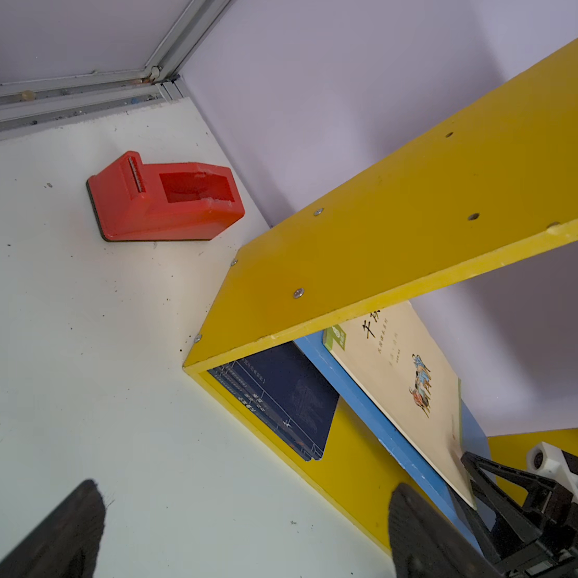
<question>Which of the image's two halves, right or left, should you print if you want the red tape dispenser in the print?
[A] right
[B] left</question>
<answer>B</answer>
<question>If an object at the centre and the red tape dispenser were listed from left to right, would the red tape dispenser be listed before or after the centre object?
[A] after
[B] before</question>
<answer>B</answer>
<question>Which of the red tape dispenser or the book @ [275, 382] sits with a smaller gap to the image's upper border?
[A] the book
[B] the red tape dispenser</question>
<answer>B</answer>
